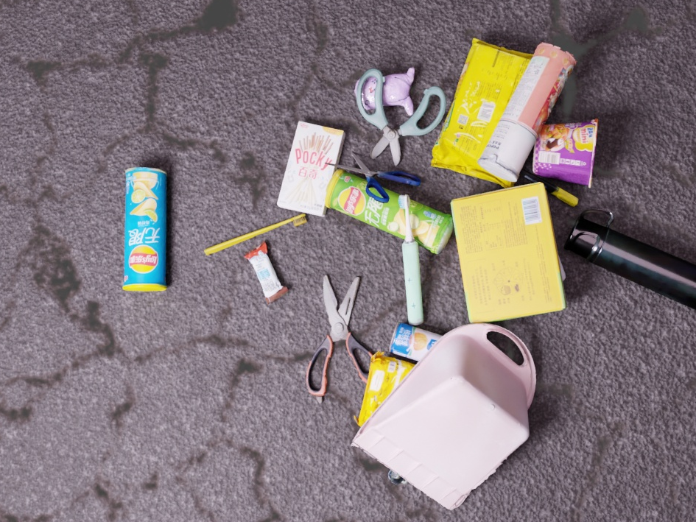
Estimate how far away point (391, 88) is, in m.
1.173
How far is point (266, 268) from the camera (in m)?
1.165
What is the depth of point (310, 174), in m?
1.180
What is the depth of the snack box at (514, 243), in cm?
111.1
